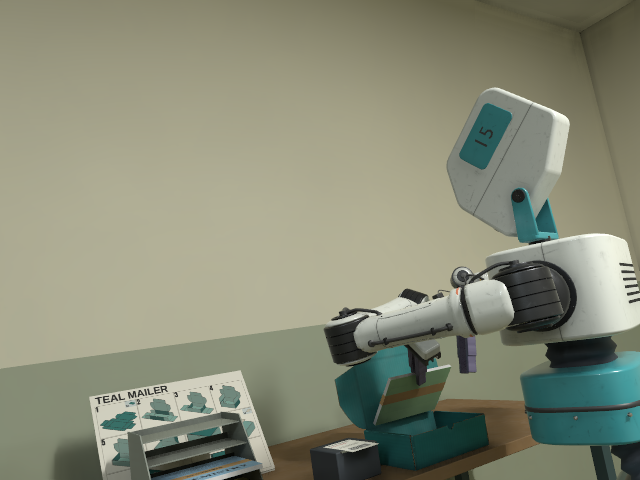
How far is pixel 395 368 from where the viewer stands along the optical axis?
149.2 cm

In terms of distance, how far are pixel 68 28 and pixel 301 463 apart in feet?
5.028

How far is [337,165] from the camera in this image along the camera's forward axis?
220.4 centimetres

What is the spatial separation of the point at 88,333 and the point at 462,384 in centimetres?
151.5

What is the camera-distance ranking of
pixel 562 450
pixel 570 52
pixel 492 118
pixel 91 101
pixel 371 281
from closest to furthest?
pixel 492 118 → pixel 91 101 → pixel 371 281 → pixel 562 450 → pixel 570 52

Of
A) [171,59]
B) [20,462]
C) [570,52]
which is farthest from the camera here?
[570,52]

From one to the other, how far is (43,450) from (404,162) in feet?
5.713

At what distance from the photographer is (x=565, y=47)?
3386 mm

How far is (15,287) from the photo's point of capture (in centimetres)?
150.0

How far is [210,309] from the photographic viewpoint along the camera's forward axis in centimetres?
178.3

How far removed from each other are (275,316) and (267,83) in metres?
0.913

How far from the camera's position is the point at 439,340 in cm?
228.1

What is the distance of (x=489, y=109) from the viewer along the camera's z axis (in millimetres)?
1091

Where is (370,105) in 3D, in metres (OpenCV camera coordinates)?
(0.224, -0.596, 2.379)

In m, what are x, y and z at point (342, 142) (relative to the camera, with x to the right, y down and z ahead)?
(0.094, -0.408, 2.246)

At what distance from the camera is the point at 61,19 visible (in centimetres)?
173.9

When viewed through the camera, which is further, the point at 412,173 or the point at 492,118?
the point at 412,173

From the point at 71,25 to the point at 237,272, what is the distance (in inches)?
38.36

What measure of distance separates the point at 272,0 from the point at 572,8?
2.019m

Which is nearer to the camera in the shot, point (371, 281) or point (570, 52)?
point (371, 281)

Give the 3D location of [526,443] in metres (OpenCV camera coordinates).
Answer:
(0.532, 0.525, 1.383)

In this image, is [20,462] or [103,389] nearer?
[20,462]

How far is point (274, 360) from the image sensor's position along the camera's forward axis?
1.862m
